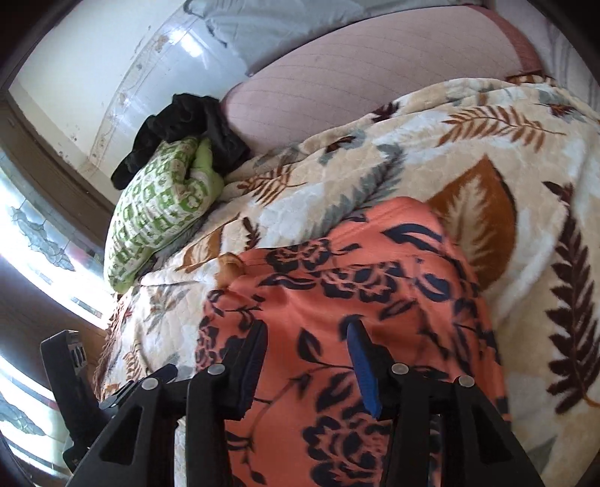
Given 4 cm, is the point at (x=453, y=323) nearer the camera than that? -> nope
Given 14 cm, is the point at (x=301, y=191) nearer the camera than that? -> nope
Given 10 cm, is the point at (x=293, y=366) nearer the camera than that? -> nope
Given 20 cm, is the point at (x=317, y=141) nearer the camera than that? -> nope
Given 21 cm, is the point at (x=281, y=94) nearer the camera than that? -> nope
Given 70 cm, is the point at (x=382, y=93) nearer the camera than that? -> yep
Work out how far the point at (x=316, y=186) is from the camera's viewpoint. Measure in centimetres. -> 29.3
